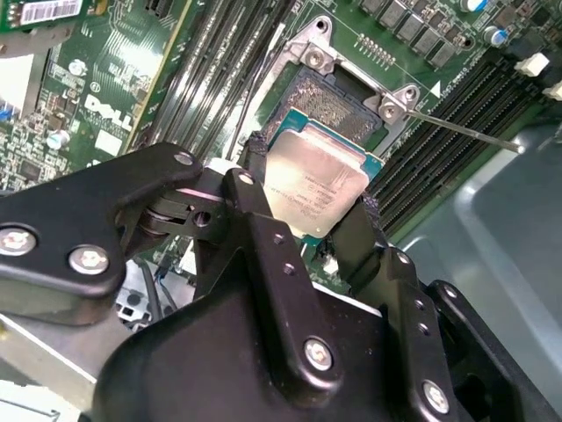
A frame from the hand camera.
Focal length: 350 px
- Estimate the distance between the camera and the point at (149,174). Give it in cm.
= 9.0
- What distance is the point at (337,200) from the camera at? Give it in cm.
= 14.7
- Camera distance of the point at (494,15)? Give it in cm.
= 15.5
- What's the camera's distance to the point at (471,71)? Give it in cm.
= 16.9
